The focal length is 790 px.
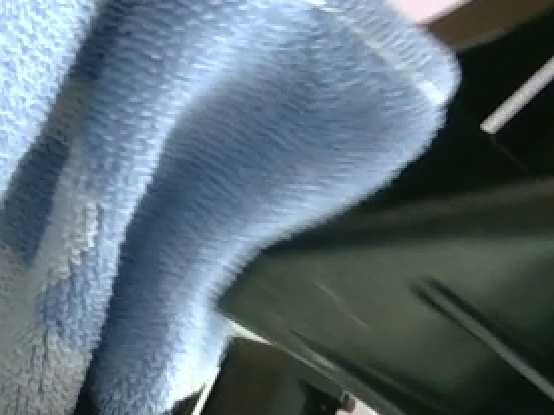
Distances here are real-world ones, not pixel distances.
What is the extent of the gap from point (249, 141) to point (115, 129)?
23mm

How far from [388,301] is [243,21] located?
2.41 inches

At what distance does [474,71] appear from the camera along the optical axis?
187 millimetres

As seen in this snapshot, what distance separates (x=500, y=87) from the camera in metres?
0.193

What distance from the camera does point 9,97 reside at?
0.086 metres

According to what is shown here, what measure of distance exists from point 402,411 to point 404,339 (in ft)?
0.051

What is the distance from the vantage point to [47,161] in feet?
0.391

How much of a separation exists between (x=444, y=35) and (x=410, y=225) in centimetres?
6.6

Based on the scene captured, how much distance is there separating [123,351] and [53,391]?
0.013 m

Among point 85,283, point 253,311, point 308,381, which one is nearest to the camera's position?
point 85,283

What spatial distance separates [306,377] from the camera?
0.449 m

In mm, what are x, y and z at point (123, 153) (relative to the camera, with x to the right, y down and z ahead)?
(-22, -8, 115)

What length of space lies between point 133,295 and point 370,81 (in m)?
0.049

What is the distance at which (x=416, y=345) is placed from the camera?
15.6cm

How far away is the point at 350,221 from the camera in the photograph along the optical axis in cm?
14.0

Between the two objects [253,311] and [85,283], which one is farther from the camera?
[253,311]

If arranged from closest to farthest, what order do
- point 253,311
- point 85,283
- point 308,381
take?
point 85,283
point 253,311
point 308,381

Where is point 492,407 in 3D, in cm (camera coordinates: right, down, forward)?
(4.4, 4.2, 16.7)

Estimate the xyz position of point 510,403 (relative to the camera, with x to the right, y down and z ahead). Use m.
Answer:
(0.047, 0.040, 0.166)

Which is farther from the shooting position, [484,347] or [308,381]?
[308,381]

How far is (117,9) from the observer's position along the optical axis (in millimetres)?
112

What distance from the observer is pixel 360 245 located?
0.139m
